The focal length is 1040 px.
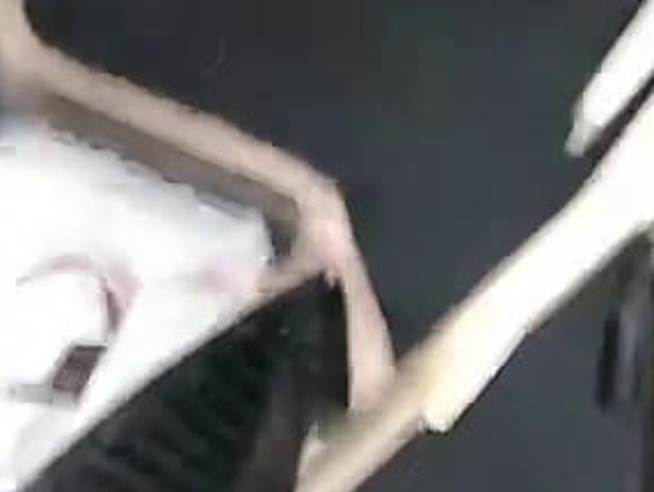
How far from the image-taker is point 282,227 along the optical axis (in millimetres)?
206

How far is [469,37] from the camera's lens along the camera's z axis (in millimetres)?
169

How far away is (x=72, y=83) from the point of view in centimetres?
19.4

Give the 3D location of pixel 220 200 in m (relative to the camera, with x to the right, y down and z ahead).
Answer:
(-0.021, -0.009, 0.204)

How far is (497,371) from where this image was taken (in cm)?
22.0

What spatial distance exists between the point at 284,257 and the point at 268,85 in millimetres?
41

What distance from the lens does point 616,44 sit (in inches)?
6.43

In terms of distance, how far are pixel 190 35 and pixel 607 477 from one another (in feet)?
0.444

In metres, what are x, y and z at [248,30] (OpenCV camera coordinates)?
(-0.014, -0.037, 0.178)

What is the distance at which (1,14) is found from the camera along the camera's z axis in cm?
18.8

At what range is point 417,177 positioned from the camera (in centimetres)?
19.0

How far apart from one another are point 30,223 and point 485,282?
0.309 ft

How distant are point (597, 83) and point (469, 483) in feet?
0.375

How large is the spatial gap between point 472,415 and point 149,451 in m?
0.138

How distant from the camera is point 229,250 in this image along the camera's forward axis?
8.34 inches

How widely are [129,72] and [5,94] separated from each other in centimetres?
2.6

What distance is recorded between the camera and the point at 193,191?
20.5 cm

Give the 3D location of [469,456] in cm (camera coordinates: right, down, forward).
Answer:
(3.3, 4.8, 24.1)
